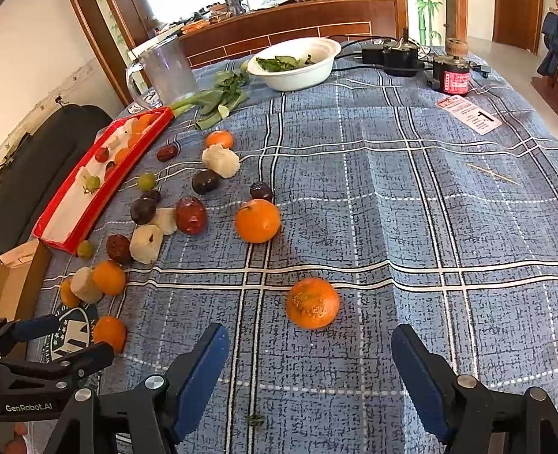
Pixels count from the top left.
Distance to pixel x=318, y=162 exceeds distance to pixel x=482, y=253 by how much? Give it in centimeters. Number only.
10.9

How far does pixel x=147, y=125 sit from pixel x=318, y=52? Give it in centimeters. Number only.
31.8

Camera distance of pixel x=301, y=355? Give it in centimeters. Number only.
16.2

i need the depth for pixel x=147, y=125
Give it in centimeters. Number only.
42.2

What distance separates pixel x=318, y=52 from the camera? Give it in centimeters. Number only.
39.0

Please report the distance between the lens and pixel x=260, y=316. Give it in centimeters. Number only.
18.5

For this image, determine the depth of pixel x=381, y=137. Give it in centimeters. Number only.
27.6

